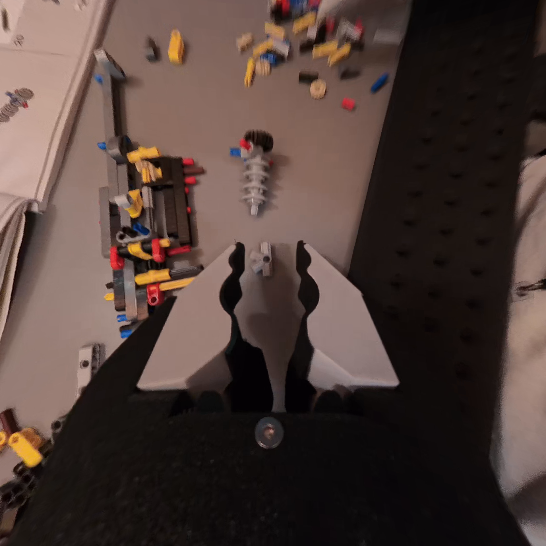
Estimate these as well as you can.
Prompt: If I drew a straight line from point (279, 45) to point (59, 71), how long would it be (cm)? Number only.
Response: 18.7

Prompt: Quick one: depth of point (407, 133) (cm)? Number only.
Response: 16.6

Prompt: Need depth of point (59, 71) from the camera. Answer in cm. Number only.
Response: 19.3

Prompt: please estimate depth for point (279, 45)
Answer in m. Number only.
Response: 0.193

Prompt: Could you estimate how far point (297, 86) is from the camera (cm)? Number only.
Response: 19.5

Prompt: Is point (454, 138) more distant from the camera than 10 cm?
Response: Yep

